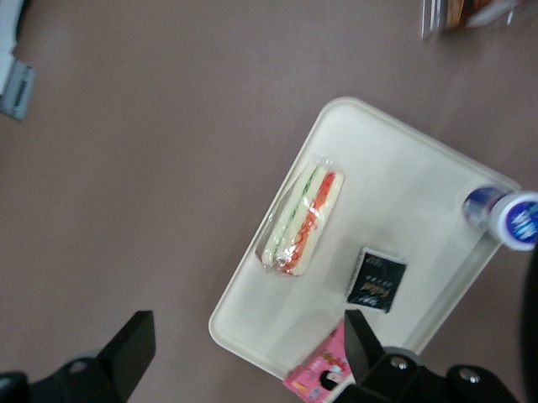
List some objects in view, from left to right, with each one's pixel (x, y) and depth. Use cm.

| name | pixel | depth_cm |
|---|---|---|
| grey plastic part | [15, 96] | 43.7 |
| clear plastic package | [287, 241] | 32.9 |
| pink packet | [327, 367] | 40.9 |
| black packet | [377, 276] | 39.1 |
| white plastic tray | [403, 191] | 39.5 |
| white and blue bottle | [511, 217] | 30.5 |

